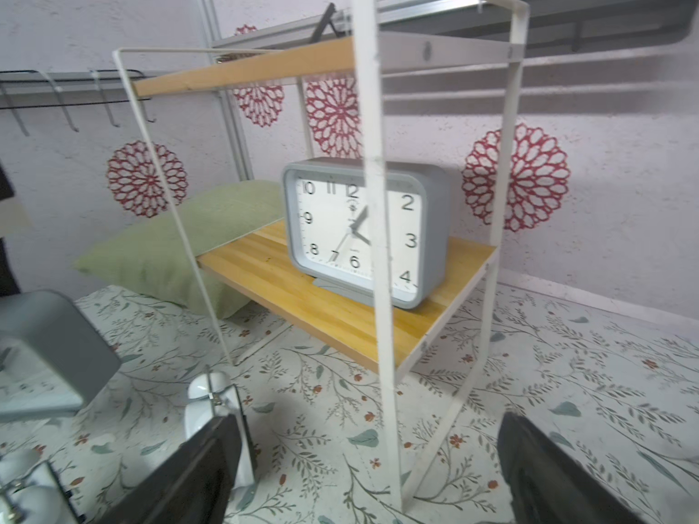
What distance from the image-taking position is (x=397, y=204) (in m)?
0.227

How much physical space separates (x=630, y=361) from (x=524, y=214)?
25.0 centimetres

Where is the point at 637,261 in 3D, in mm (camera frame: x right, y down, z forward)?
(436, -1, 436)

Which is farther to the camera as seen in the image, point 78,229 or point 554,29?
point 78,229

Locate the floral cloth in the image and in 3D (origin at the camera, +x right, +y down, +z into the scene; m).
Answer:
(142,362), at (-0.308, 0.141, 0.480)

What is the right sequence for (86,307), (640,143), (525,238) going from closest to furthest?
1. (640,143)
2. (525,238)
3. (86,307)

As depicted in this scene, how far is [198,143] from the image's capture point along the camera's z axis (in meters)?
0.848

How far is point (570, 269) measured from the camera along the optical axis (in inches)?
19.66

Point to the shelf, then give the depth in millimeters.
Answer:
[336, 315], 255 millimeters

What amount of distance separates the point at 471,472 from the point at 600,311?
0.335 meters

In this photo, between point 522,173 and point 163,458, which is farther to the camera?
point 522,173

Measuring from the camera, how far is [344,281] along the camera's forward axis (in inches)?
10.81

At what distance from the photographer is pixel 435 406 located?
1.163ft

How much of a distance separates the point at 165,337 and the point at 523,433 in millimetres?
570

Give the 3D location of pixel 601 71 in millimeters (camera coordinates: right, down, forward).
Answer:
(335, -236, 384)

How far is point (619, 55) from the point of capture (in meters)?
0.367

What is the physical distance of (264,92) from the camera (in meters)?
0.786

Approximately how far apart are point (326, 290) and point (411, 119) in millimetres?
424

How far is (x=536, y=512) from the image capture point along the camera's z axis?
78 mm
